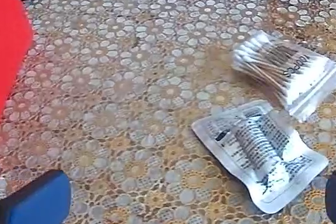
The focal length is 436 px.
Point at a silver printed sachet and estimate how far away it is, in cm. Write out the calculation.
Pixel: (259, 153)
Edges: (229, 174), (292, 120)
Size in the image = sqrt((292 - 229)**2 + (174 - 120)**2) = 83 px
True size ~ 6.5 cm
Distance from the camera = focal length * true size / size in the image = 436 * 6.5 / 83 = 34.1 cm
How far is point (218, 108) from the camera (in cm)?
39.3
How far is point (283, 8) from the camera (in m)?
0.50
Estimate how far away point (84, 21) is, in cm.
51.8
